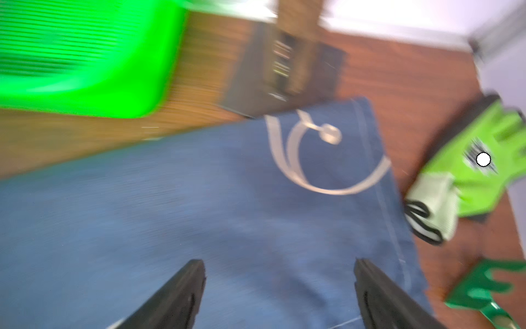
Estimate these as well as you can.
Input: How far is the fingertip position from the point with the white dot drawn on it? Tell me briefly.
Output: roughly 12.0 inches
